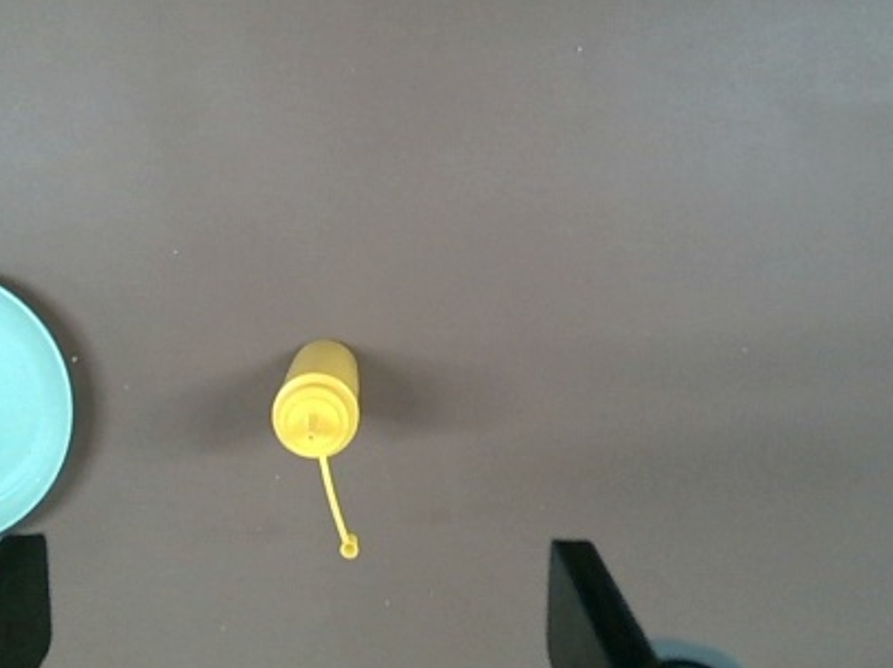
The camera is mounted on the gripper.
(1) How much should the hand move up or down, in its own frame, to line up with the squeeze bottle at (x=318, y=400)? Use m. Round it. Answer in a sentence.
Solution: The up/down offset of the squeeze bottle at (x=318, y=400) from the tool axis, in the end effector's frame, is 0.06m down.
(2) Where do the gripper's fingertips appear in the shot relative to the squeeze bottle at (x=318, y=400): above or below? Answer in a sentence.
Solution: The gripper's fingertips appear below the squeeze bottle at (x=318, y=400) in the shot.
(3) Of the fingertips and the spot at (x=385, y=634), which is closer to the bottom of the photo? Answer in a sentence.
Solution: The spot at (x=385, y=634) is closer to the bottom edge than the fingertips.
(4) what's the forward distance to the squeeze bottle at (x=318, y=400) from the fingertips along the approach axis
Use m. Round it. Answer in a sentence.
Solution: Measured along the approach axis, the fingertips are short of the squeeze bottle at (x=318, y=400) by 0.29m.
